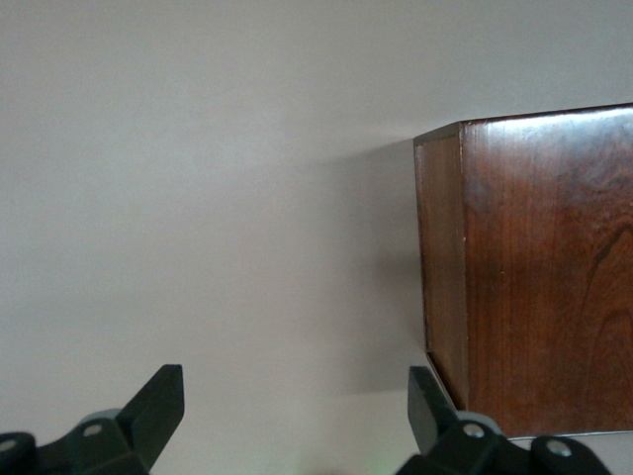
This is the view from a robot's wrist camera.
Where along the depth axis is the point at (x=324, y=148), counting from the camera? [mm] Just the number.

573

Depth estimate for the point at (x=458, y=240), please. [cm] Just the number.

39.6

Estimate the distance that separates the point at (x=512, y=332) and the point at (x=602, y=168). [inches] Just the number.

7.1

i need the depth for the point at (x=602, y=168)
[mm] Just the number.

360

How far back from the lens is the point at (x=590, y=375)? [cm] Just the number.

39.9

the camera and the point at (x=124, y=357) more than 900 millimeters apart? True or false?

false

